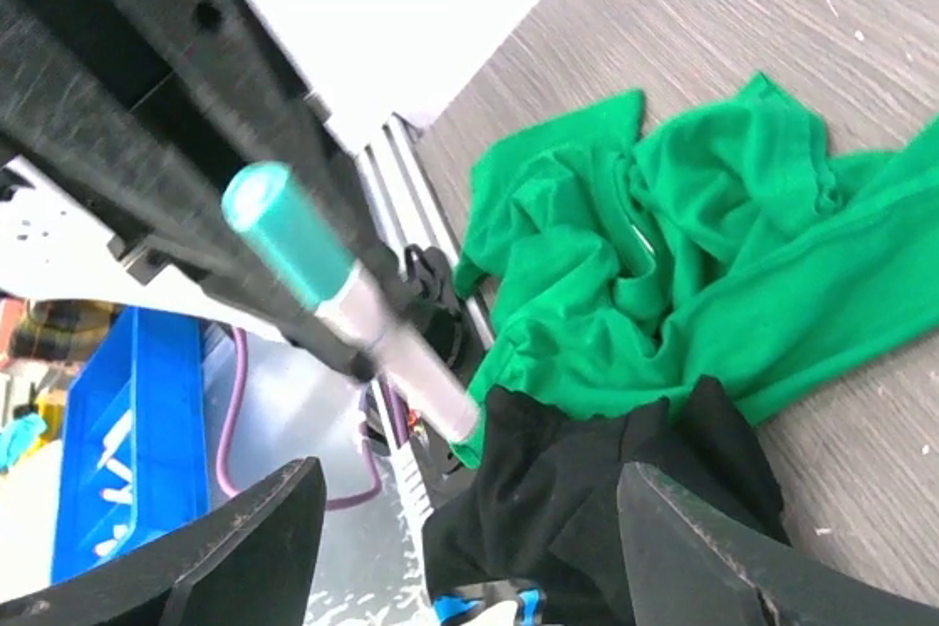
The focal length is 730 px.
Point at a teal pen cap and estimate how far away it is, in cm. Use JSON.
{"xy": [269, 212], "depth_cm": 12.7}
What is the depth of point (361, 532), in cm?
57.1
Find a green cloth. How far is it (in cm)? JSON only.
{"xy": [705, 250], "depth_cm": 40.5}
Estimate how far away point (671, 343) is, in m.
0.384
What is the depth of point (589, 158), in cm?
49.4
